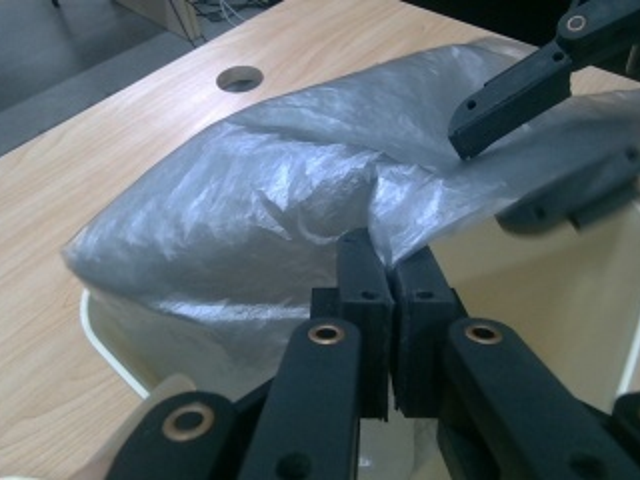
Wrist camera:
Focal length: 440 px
- bag pixel: x=239, y=201
- spatial distance pixel x=93, y=437 to pixel x=355, y=273: 24cm
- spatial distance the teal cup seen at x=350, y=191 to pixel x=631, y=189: no teal cup in this image
